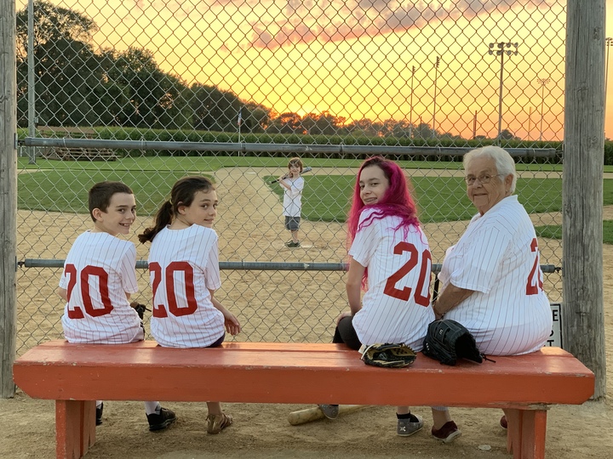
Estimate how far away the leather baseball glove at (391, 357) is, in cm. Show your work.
Opposite edges: (361, 355), (416, 355)
True size ≈ 25.1 cm
Apparent size = 416 − 361 = 55 px
Focal length ≈ 700 px
Distance from the camera = focal length × true size ÷ apparent size = 700 × 25.1 ÷ 55 = 319.5 cm
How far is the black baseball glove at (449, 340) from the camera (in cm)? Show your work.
Opposite edges: (422, 352), (480, 352)
True size ≈ 26.7 cm
Apparent size = 480 − 422 = 58 px
Distance from the camera = focal length × true size ÷ apparent size = 700 × 26.7 ÷ 58 = 322.2 cm
